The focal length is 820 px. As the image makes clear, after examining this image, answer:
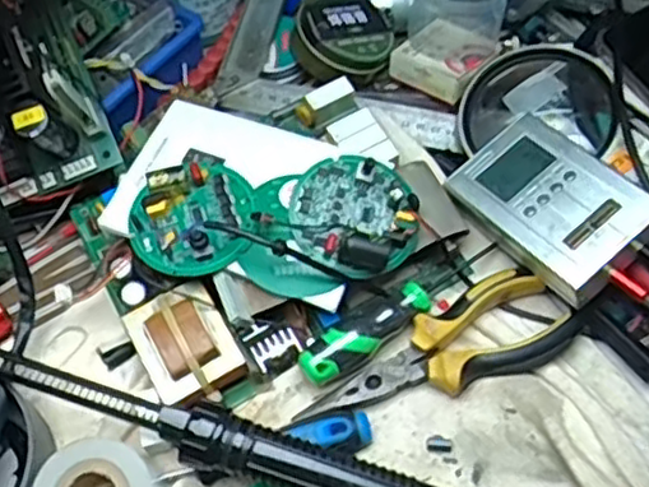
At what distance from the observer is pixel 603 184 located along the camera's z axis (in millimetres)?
442

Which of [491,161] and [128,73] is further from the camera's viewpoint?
[128,73]

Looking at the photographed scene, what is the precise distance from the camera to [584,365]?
1.473 ft

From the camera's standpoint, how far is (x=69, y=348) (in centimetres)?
47.1

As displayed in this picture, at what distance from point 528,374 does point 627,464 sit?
0.067m

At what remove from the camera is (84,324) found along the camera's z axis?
478 millimetres

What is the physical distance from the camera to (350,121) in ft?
1.631

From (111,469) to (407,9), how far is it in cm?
35.3

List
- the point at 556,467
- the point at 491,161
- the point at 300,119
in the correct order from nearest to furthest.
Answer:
1. the point at 556,467
2. the point at 491,161
3. the point at 300,119

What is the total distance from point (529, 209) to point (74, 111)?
0.263 meters

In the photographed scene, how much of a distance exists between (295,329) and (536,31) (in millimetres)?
271

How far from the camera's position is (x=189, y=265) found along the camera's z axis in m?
0.440

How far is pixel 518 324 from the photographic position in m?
0.462

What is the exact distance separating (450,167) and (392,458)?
0.179 m

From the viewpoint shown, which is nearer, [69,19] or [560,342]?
[560,342]

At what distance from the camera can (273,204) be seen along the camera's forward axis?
458 millimetres

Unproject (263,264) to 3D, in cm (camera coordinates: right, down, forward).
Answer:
(-3.3, 1.1, 44.2)

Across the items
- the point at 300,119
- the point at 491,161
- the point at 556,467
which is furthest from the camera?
the point at 300,119

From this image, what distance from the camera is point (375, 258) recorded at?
431mm

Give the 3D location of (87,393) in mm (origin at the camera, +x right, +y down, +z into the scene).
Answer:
(-120, 76, 414)

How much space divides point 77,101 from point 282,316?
0.170m

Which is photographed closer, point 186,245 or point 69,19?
point 186,245

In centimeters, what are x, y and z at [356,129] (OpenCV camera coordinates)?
(1.9, -6.9, 49.4)
